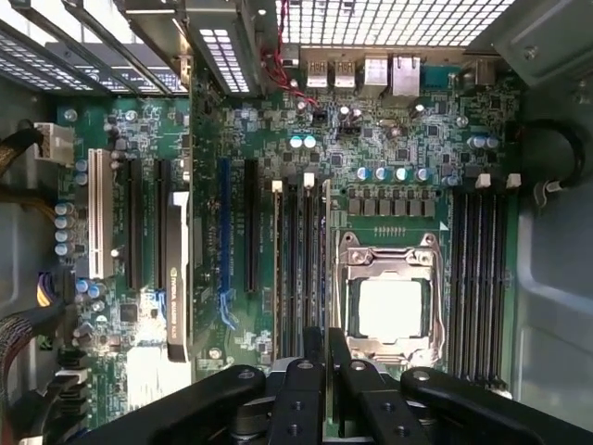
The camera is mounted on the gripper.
From the camera's viewpoint, is the processor at (386, 308) closer in than the spot at pixel (195, 336)?
(A) Yes (B) No
(B) No

how far away is the spot at pixel (118, 314) from the camera in this shot
(A) 25.6 centimetres (B) 16.7 centimetres
(A) 25.6 centimetres

Which one is farther, camera-wise: the spot at pixel (555, 430) or the spot at pixel (493, 157)?
(A) the spot at pixel (555, 430) (B) the spot at pixel (493, 157)
(B) the spot at pixel (493, 157)

Judging from the image, how far is the processor at (386, 308) from the spot at pixel (118, 314)?
(A) 18.8 centimetres (B) 28.4 centimetres
(A) 18.8 centimetres

Let me know the depth of the spot at pixel (411, 70).
(A) 43.0 centimetres (B) 22.1 centimetres
(B) 22.1 centimetres

Estimate how far from the lens the spot at pixel (384, 125) is.
(A) 36.4 centimetres (B) 17.1 centimetres (C) 11.7 centimetres (D) 24.9 centimetres
(D) 24.9 centimetres

